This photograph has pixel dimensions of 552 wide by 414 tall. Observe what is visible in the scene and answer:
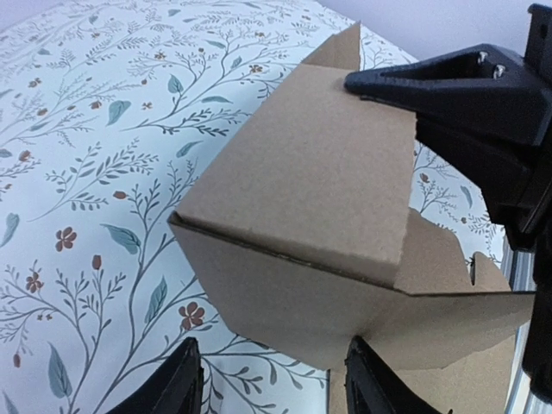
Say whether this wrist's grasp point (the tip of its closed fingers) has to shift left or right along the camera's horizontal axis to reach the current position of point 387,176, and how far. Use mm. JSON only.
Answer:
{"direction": "right", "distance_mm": 29}

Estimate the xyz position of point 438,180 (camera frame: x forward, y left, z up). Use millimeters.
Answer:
(261, -164, 22)

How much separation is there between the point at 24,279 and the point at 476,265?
0.340 m

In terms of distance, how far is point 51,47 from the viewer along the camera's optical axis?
0.842 feet

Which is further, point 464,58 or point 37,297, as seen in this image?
point 37,297

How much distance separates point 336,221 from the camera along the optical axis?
0.063 m

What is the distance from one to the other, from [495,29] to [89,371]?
65.1 cm

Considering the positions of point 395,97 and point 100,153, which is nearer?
point 395,97

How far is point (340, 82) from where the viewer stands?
0.374 ft

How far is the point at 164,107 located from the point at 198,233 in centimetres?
19.9

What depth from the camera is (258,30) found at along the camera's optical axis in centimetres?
34.8

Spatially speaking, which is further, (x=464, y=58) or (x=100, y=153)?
(x=100, y=153)

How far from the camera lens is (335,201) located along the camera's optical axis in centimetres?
6.7

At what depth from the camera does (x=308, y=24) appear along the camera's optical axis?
396mm

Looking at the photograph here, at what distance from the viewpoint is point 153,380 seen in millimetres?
64

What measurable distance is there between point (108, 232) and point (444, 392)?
24.2 cm

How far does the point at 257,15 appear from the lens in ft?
1.239

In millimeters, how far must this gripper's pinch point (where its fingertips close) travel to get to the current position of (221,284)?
31

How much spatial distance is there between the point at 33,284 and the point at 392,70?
22.4 cm

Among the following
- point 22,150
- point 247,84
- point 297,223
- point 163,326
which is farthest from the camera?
point 247,84

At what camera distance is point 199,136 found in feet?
0.731

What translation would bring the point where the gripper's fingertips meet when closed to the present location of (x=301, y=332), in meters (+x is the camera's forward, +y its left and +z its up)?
(0.013, -0.010, 0.003)

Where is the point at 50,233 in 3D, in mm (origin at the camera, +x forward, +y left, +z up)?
(154, 146, -20)

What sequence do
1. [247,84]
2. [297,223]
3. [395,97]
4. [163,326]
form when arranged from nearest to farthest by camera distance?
[297,223], [395,97], [163,326], [247,84]

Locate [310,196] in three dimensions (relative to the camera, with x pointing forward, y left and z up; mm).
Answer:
(70, -9, 2)

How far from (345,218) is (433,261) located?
0.185m

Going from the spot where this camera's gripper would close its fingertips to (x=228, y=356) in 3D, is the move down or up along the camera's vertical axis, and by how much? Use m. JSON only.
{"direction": "down", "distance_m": 0.031}
